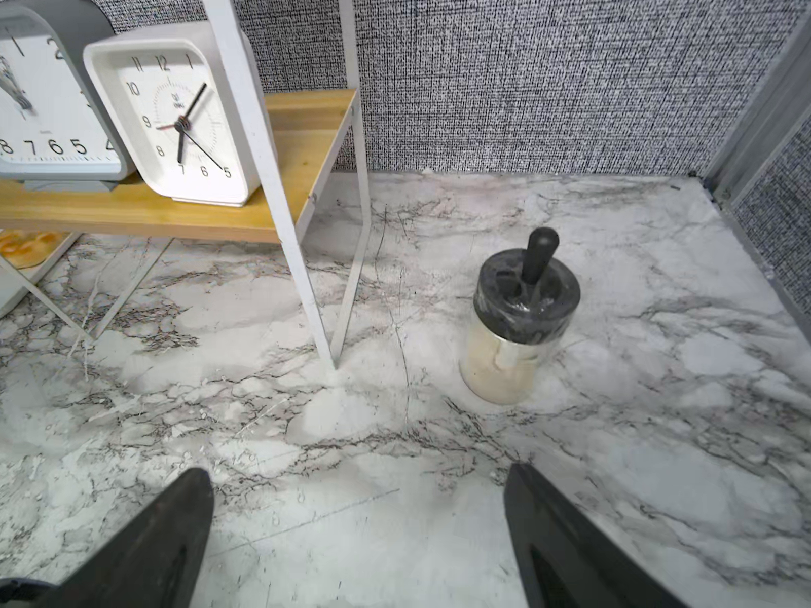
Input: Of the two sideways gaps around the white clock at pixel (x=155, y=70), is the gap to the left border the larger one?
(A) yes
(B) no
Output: B
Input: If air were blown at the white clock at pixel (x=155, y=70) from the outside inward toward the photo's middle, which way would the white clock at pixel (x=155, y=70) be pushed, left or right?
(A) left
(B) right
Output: B
